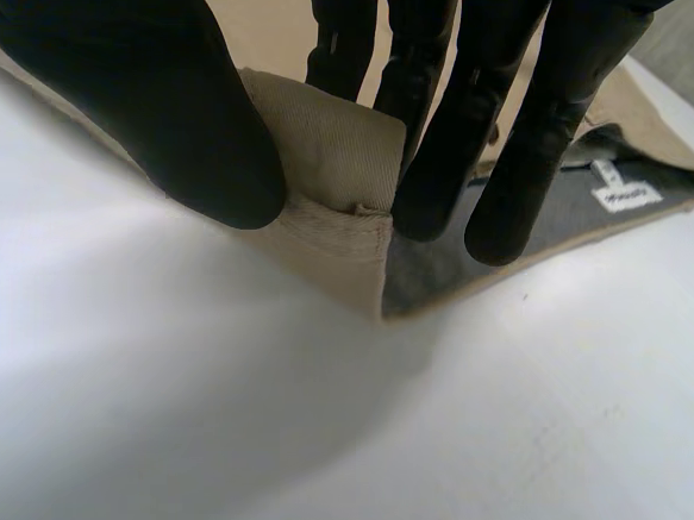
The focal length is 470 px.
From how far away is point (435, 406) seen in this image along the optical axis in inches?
5.55

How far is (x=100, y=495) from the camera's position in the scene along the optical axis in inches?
3.97

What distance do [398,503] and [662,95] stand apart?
60.2cm

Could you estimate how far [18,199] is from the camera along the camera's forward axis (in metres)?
0.134

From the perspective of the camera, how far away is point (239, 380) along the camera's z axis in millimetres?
124

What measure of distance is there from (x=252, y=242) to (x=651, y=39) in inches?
25.23

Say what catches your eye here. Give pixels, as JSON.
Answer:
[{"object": "white label", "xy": [624, 195]}]

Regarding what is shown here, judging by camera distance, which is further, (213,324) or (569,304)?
(569,304)

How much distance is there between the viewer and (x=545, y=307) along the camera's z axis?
0.188m

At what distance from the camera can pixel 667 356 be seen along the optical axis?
19.7 centimetres

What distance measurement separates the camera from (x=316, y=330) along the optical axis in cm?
14.1

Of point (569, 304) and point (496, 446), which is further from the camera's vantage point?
point (569, 304)

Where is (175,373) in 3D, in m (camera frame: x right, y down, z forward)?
(-0.044, 0.029, 0.120)

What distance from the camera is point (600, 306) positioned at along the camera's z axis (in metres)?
0.201

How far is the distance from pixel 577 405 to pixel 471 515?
6.2cm

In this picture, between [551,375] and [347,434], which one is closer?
[347,434]

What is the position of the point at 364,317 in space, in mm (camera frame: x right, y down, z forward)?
(6, 18, 151)

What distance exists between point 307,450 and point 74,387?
5.8 centimetres
